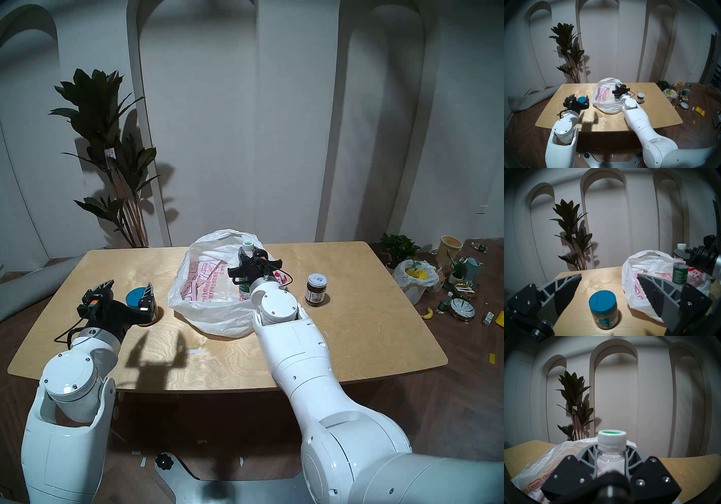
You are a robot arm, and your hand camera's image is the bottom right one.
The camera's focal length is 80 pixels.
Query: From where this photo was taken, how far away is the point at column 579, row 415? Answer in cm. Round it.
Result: Roughly 128 cm
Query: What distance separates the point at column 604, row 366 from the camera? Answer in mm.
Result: Roughly 1447 mm
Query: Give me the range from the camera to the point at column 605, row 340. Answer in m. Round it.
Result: Roughly 1.20 m
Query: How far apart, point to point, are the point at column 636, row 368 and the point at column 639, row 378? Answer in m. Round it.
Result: Roughly 0.31 m
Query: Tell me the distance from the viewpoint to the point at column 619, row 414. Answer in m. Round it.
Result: Roughly 1.48 m
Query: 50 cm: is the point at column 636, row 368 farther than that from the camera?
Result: Yes
